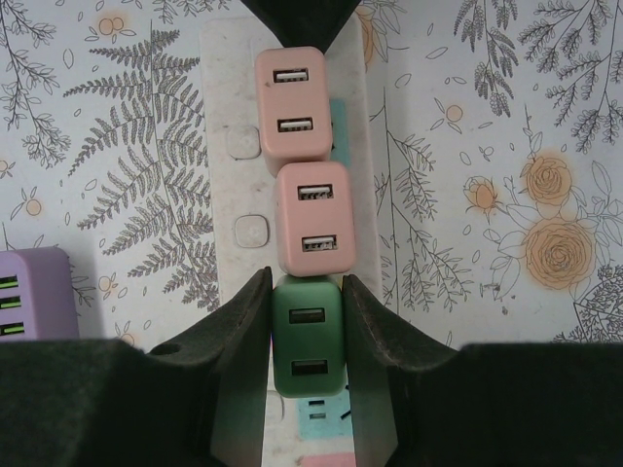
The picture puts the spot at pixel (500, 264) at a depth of 21.4 centimeters.
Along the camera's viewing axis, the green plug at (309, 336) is 13.2 centimeters out.
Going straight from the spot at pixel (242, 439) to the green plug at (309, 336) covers 6.0 centimeters.
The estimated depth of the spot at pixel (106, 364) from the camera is 3.3 centimeters.
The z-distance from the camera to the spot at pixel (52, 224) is 20.7 centimeters.
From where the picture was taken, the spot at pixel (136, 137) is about 20.8 centimeters away.
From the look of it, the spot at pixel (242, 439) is 7.4 centimeters from the camera.
